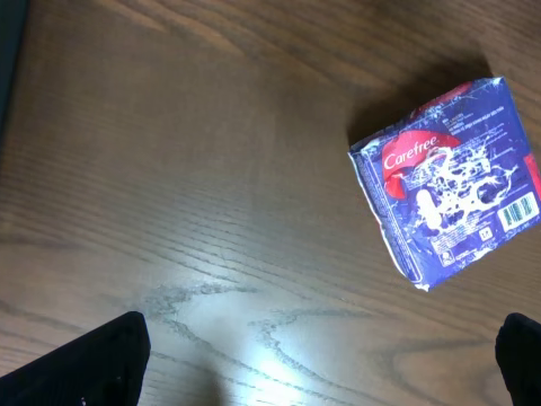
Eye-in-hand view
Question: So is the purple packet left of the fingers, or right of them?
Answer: Easy: right.

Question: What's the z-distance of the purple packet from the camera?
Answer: It's 26.2 cm away.

